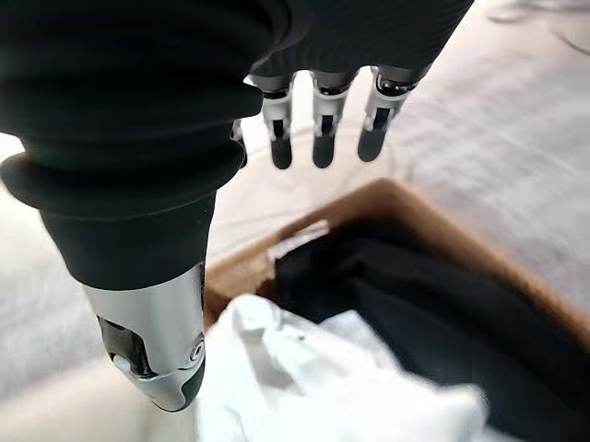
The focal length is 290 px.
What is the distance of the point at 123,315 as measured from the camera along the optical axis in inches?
2.47

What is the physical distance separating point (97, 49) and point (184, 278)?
45 mm

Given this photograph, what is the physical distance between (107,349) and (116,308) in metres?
0.017

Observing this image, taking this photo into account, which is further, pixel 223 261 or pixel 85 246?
pixel 223 261

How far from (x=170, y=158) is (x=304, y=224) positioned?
13.32 inches

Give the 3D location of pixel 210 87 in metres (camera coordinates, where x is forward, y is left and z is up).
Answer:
(0.052, 0.013, 0.026)

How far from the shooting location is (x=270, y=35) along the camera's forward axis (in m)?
0.060

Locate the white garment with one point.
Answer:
(323, 391)

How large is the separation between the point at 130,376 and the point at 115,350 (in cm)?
1.5

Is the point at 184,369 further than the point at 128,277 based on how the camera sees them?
Yes

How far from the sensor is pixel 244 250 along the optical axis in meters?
0.370

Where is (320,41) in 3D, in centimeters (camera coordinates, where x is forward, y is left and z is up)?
(8.6, -1.1, 5.6)

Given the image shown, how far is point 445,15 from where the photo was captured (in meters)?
0.078

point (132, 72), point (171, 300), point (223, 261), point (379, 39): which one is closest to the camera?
point (132, 72)

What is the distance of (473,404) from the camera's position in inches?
6.42

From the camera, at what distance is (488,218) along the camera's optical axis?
0.541 meters

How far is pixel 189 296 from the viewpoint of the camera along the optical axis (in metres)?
0.070

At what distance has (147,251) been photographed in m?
0.056
